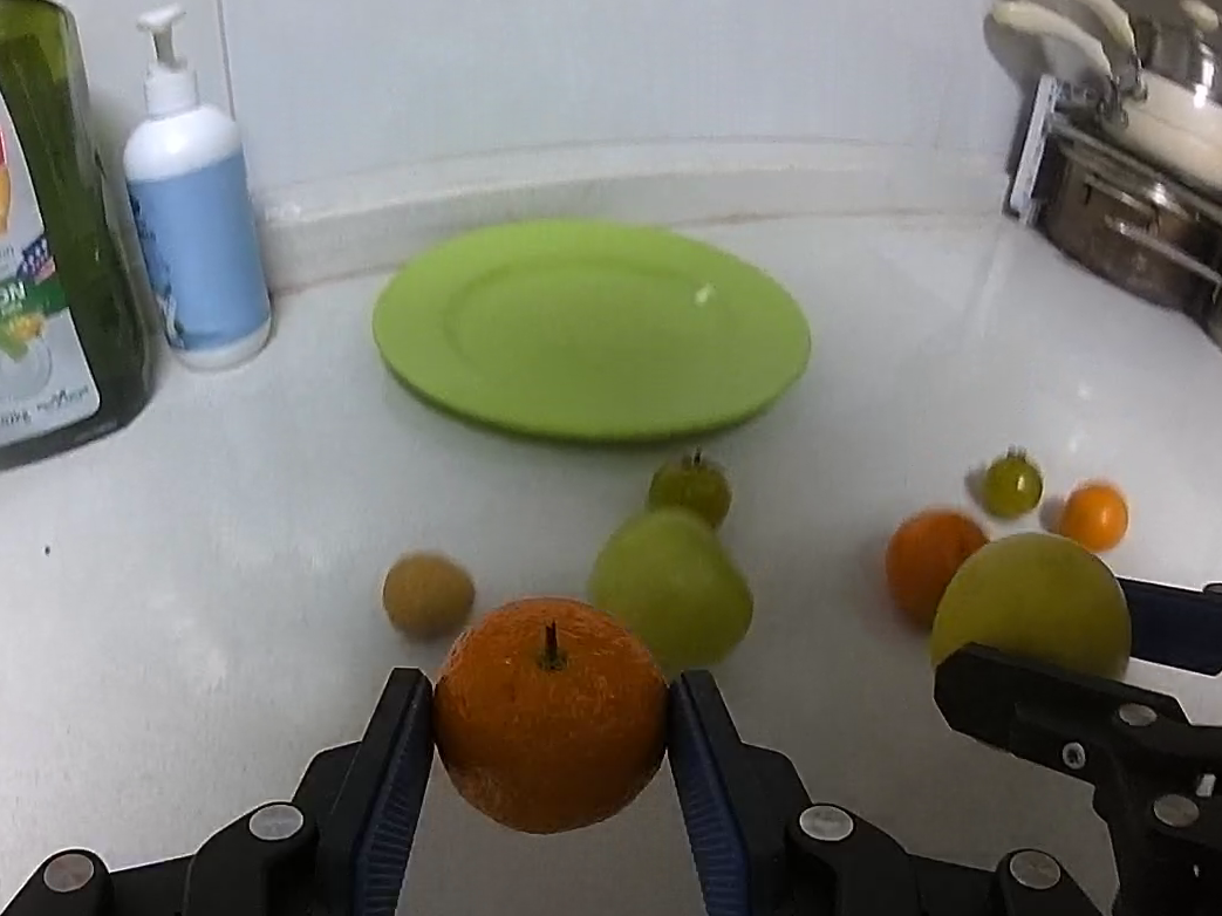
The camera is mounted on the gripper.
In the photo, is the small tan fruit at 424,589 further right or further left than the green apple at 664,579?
Left.
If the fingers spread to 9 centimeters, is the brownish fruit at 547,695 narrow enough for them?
Yes.
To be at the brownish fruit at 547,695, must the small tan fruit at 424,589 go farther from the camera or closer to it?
Closer.
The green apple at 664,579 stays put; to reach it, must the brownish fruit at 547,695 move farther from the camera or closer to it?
Farther.
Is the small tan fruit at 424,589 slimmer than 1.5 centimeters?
No.
